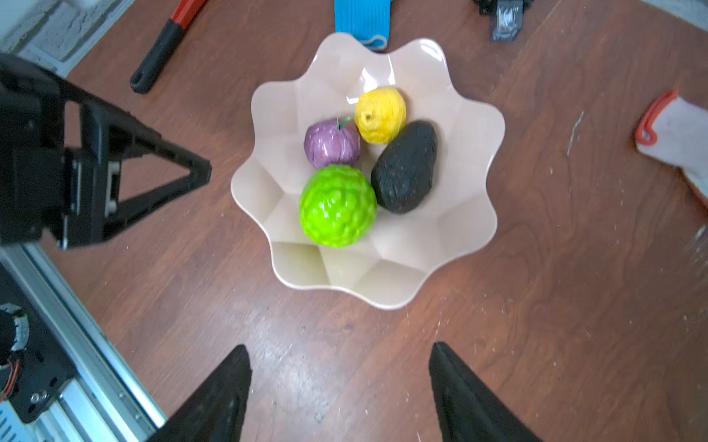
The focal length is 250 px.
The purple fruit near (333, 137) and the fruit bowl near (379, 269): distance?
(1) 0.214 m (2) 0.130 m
2

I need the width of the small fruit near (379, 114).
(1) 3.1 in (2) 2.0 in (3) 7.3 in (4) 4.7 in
2

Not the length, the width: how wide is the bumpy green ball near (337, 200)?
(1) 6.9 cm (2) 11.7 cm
1

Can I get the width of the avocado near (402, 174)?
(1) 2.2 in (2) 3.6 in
1

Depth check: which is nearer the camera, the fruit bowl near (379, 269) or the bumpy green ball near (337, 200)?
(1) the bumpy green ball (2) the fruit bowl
1

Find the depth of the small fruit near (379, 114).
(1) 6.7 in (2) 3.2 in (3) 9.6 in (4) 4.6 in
3

